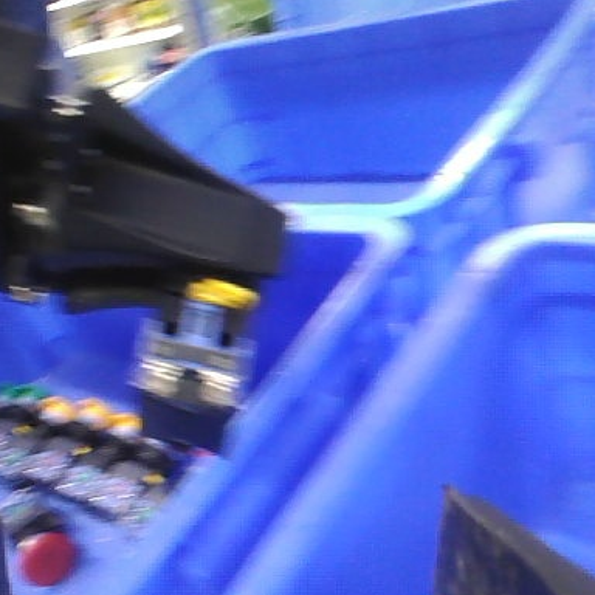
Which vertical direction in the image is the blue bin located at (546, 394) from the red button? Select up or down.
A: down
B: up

B

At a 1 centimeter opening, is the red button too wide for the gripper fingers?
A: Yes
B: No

A

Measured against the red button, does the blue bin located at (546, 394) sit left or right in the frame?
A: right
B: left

A

